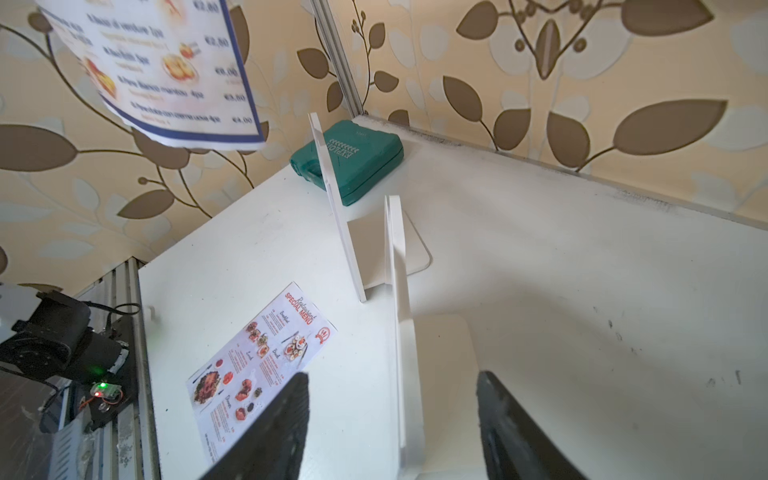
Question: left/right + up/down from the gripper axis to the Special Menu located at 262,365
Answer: Move 19.1 cm left and 24.9 cm down.

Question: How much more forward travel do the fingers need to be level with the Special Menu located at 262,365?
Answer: 20.9 cm along the approach axis.

